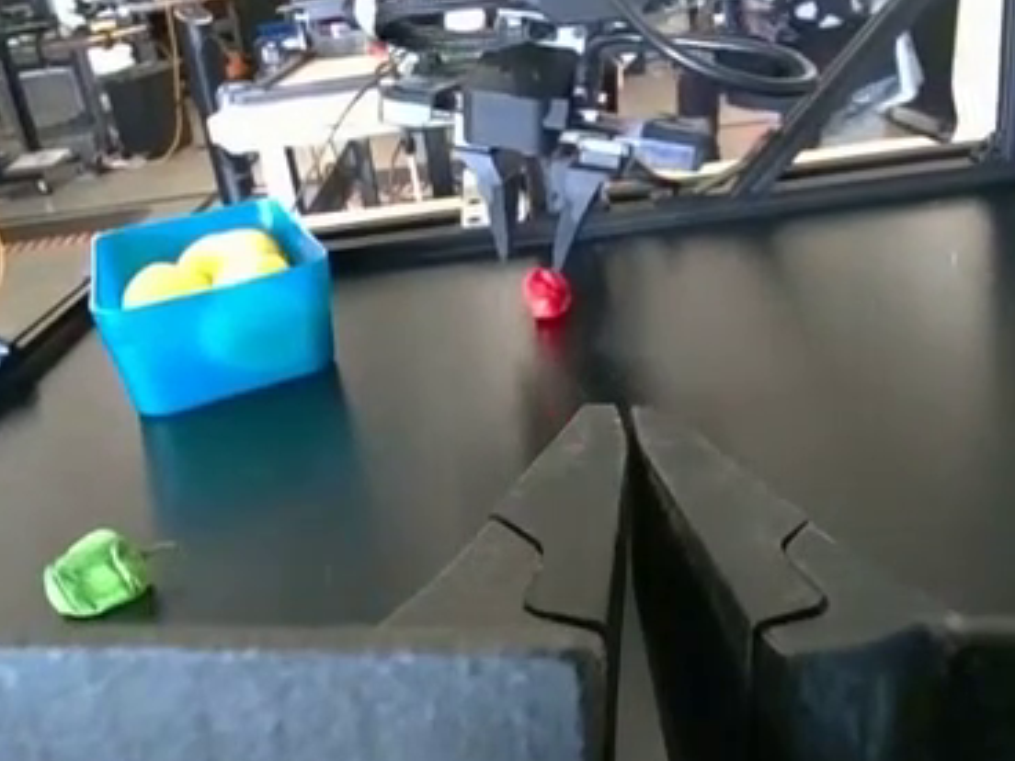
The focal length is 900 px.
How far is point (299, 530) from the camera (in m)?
0.356
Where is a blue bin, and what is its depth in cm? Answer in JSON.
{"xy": [202, 346], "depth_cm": 46.3}
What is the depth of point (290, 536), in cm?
35.5
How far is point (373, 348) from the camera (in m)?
0.516
